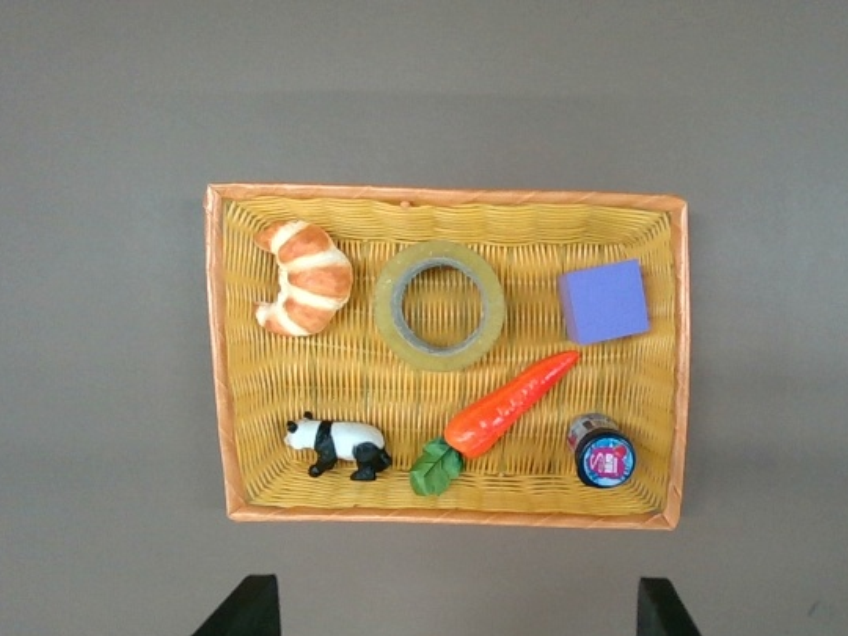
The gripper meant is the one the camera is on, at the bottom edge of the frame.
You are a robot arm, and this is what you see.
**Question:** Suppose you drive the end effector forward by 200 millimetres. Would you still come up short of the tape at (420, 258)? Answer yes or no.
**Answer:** Yes.

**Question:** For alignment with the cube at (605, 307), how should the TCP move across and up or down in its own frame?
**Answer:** Right 100 millimetres, then up 95 millimetres.

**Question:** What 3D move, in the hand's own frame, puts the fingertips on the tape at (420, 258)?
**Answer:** Left 54 millimetres, then up 136 millimetres, then forward 359 millimetres.

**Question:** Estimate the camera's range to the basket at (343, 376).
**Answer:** ~571 millimetres.

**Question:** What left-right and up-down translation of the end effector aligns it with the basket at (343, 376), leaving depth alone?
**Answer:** Left 134 millimetres, then up 33 millimetres.

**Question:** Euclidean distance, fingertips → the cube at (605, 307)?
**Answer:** ~377 millimetres.

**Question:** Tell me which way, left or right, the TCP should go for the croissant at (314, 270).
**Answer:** Left.

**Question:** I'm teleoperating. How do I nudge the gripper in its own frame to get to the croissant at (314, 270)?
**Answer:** Left 143 millimetres, then up 126 millimetres, then forward 358 millimetres.

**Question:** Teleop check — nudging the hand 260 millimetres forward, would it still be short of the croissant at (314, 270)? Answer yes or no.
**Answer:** Yes.

